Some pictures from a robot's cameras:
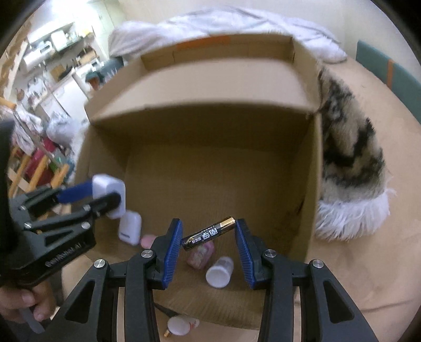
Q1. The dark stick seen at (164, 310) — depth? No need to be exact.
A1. 17 cm

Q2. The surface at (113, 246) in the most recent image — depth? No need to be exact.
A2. 21 cm

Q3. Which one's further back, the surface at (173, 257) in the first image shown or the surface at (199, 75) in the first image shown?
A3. The surface at (199, 75) in the first image shown

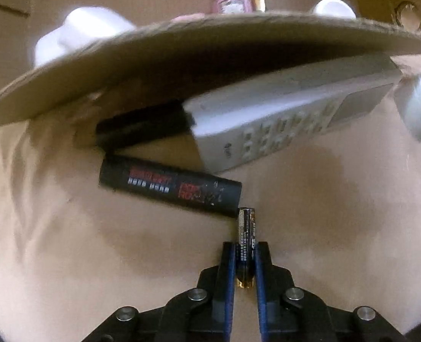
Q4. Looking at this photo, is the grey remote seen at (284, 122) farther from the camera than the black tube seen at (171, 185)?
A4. No

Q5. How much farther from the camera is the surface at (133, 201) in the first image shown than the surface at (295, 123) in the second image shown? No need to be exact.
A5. 15 cm

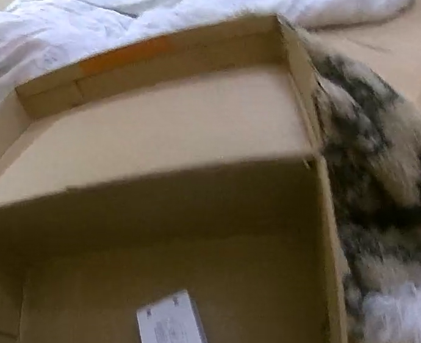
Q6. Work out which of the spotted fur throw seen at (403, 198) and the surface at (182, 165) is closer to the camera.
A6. The surface at (182, 165)

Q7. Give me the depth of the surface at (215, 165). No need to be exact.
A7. 22 cm

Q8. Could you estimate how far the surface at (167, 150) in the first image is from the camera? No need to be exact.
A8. 25 cm

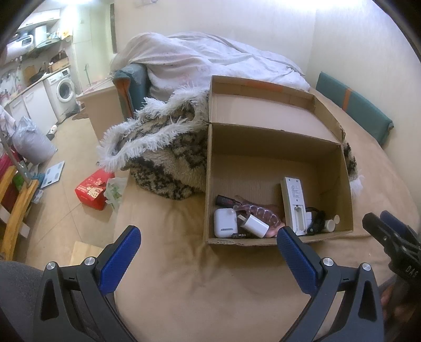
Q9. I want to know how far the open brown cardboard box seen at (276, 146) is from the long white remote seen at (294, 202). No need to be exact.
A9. 12 cm

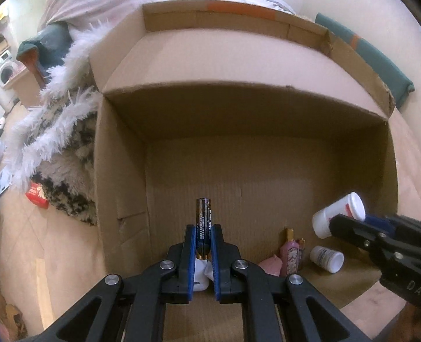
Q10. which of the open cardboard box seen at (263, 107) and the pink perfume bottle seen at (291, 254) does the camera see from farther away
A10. The pink perfume bottle

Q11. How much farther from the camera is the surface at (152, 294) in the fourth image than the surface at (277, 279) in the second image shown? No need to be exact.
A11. 12 cm

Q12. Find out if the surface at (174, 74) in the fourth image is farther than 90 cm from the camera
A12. No

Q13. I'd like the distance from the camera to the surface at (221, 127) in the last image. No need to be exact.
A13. 17 cm

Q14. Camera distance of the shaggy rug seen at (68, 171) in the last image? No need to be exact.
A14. 15 cm

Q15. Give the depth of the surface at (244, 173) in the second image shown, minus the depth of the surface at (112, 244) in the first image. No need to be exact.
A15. -9 cm

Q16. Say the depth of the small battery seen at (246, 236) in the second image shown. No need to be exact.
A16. 11 cm

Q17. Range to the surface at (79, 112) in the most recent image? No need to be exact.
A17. 14 cm

